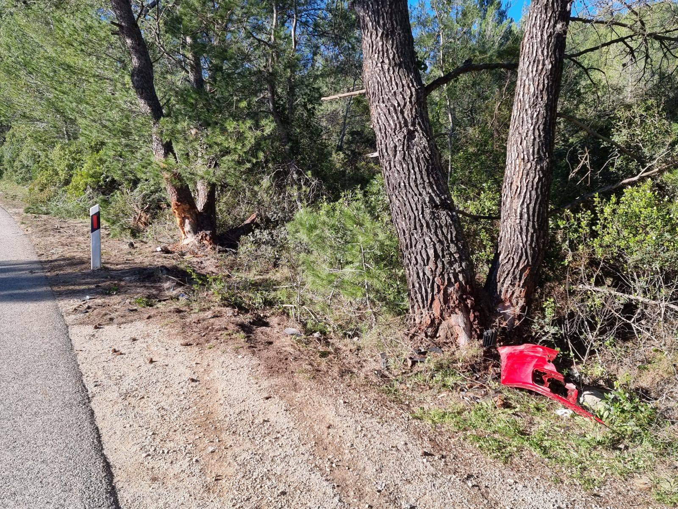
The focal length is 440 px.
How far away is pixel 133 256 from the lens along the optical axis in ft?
28.3

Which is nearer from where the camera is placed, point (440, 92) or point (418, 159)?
point (418, 159)

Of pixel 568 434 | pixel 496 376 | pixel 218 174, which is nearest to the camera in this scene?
pixel 568 434

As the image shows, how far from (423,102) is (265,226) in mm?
5408

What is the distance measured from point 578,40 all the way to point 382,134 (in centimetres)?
535

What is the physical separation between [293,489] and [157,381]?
187 cm

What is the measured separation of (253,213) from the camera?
959cm

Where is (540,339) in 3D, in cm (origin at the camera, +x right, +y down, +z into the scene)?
(219, 93, 483)

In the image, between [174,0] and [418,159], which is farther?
[174,0]

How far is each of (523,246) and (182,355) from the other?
375 cm

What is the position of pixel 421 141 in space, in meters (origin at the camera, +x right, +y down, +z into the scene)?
(0.82, -1.12, 4.40)

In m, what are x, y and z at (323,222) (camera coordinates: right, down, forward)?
(-0.20, -0.41, 5.59)

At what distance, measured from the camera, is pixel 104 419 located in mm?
3430

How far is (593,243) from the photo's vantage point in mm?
4859

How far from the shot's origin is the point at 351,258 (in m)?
5.29

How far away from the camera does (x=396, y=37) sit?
435cm

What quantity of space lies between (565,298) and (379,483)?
10.9 ft

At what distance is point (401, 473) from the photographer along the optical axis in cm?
301

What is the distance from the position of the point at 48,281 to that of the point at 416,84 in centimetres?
611

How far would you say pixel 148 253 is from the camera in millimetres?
8914

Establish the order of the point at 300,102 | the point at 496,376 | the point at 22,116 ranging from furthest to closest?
the point at 22,116
the point at 300,102
the point at 496,376

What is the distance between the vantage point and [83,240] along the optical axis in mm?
9930
